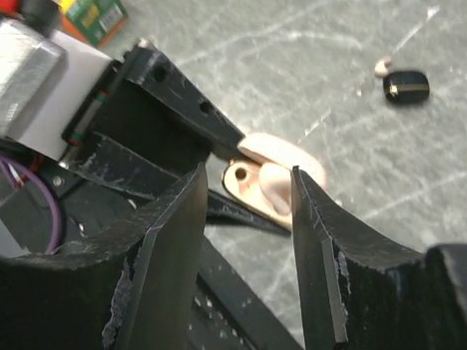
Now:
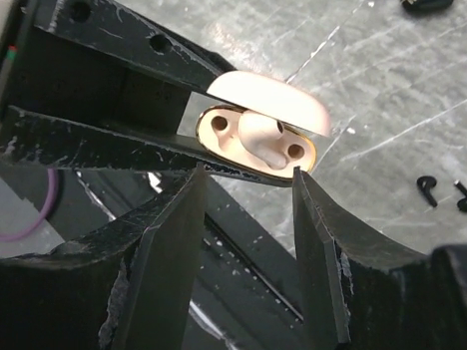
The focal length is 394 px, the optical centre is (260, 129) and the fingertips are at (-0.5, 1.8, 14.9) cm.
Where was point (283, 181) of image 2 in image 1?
[284, 229]
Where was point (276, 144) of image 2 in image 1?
[284, 192]
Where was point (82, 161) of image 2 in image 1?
[132, 185]
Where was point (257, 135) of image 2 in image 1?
[274, 181]
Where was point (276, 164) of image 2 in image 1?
[283, 209]
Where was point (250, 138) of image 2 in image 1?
[268, 183]
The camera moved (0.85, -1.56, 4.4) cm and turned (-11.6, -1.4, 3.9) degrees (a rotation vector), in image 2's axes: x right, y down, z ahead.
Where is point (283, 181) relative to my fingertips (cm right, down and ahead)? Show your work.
Match in image 1: (284, 229)
Lens distortion: small
With the camera's turn undone = (284, 229) rotated by (11.6, 1.4, -3.9) degrees = (297, 145)
Disparity in y = 145 - 181 = -36 px
Pixels from centre = 145 - 129 = 16 px
Depth = (focal length * move down - pixels from centre * move ahead) / disparity = (394 * (-1.56) - 16 * 4.4) / (-36) = (-614.64 - 70.4) / (-36) = -685.04 / (-36) = 19.0 cm
Right of the camera = (x - centre x) * depth / focal length = (283 - 260) * 19.0 / 394 = 1.1 cm
Down from the camera = (y - centre y) * depth / focal length = (181 - 129) * 19.0 / 394 = 2.5 cm
Offset = (right, down, depth) - fingertips = (1.1, 2.5, 19.0) - (-0.5, 1.8, 14.9) = (1.6, 0.7, 4.1) cm
Between the fingers? no
